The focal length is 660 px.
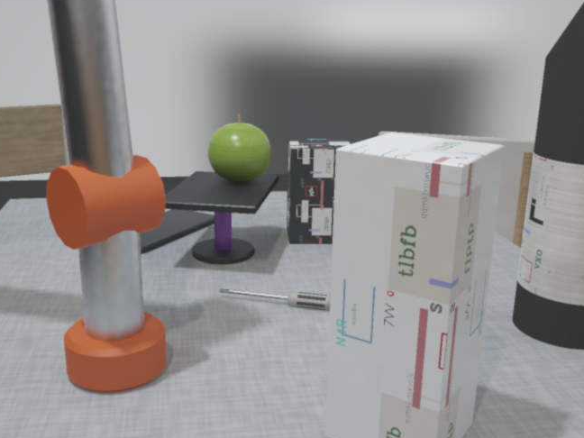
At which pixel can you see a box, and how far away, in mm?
(409, 294), 370 mm

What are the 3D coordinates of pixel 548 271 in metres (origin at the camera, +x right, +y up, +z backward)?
(0.211, -0.043, -0.548)

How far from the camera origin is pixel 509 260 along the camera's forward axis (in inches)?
29.77

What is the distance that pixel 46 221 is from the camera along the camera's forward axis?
865 millimetres

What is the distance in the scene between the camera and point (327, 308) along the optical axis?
0.61 meters

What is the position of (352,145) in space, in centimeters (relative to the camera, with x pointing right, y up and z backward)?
(3.5, 4.3, -38.3)

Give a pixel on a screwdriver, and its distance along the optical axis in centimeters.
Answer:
(292,298), 61.7 centimeters

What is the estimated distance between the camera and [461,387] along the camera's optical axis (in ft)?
1.34

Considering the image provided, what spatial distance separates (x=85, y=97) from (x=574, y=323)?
1.379 feet

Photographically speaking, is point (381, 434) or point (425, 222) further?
point (381, 434)

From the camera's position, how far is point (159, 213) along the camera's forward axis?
0.47m

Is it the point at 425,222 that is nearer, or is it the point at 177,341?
the point at 425,222

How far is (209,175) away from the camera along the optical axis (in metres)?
0.79

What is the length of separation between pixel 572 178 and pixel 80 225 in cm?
37.1

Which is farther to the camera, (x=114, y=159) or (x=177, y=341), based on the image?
(x=177, y=341)

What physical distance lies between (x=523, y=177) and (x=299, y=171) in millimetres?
1174

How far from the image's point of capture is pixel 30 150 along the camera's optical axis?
230.5 centimetres

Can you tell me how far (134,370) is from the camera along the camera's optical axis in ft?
1.55

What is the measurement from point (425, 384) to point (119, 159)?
24.6cm
